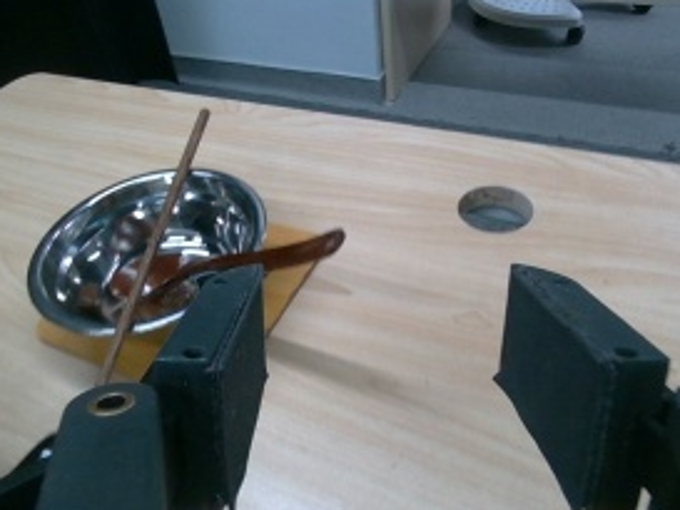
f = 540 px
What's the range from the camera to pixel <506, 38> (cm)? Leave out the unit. 184.7
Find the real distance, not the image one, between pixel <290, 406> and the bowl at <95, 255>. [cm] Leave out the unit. 15.8
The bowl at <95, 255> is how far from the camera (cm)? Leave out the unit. 33.2
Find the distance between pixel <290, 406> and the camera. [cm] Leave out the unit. 27.6
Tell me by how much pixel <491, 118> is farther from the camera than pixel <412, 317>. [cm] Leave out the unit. 121.1
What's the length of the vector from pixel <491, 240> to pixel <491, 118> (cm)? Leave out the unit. 127.4
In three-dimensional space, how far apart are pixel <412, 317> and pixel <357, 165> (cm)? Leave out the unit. 15.6
